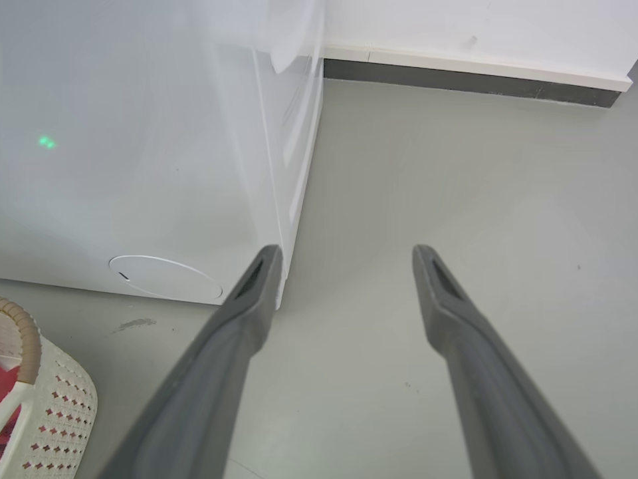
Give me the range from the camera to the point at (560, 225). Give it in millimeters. Its depth is about 512 millimeters.
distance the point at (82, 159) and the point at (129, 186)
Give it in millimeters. About 31 millimeters.
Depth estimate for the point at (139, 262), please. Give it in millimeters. Somewhere near 334 millimeters.
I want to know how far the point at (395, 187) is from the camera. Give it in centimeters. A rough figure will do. That's 57 centimeters.
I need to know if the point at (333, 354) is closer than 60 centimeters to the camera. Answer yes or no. Yes.
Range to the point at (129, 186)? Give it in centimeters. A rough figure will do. Approximately 24 centimeters.
